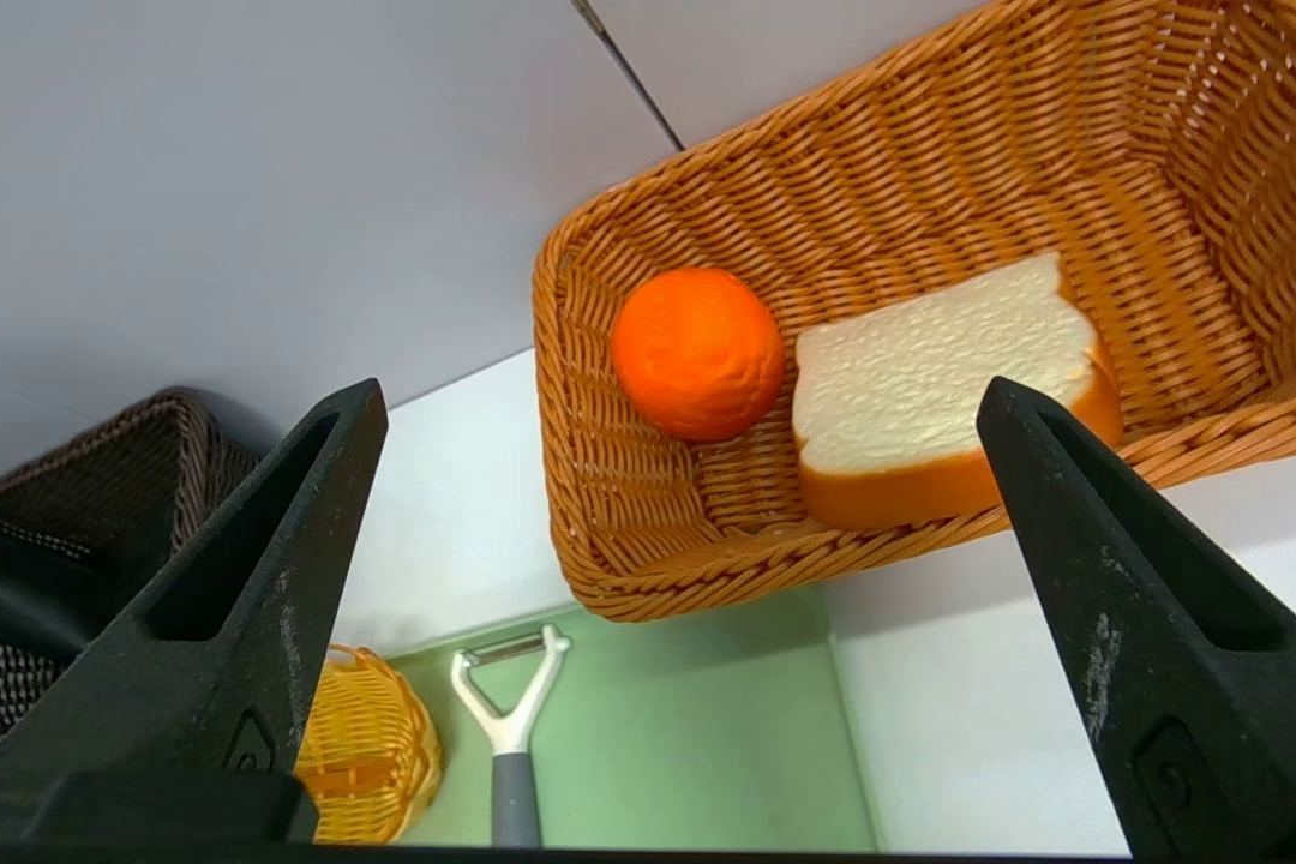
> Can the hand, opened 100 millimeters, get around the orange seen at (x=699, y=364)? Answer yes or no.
Yes
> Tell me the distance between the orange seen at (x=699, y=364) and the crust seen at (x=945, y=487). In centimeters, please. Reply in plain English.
The estimated distance from the crust seen at (x=945, y=487) to the orange seen at (x=699, y=364) is 11.6 centimeters.
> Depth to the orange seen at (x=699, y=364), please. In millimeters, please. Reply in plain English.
The distance between the lens and the orange seen at (x=699, y=364) is 318 millimeters.
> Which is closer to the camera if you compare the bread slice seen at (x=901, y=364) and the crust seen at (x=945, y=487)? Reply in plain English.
Of the two, the bread slice seen at (x=901, y=364) and the crust seen at (x=945, y=487), the one nearest the camera is the crust.
